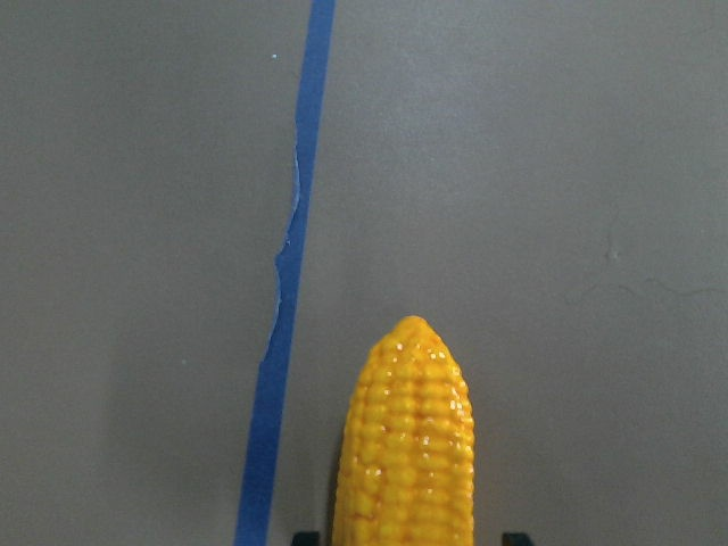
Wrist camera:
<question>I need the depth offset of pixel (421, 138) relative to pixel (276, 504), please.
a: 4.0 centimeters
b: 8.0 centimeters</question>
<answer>a</answer>
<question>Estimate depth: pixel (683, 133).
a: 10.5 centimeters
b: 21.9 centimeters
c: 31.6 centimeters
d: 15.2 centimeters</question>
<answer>b</answer>
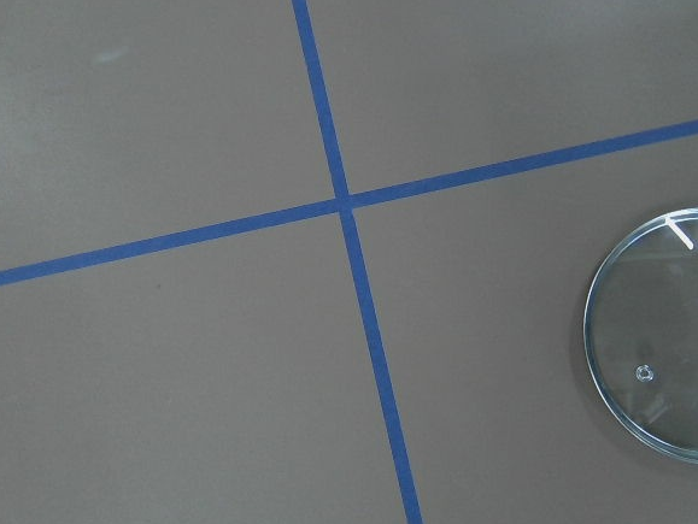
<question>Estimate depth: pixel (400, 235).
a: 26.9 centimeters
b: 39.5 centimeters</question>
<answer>b</answer>
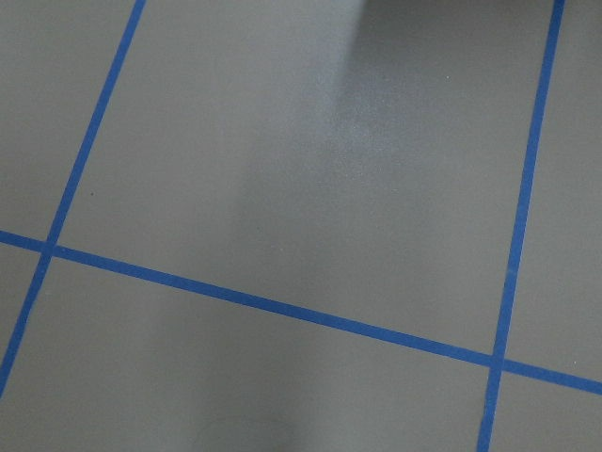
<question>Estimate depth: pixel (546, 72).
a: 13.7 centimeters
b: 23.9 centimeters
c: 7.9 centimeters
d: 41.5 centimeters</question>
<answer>d</answer>
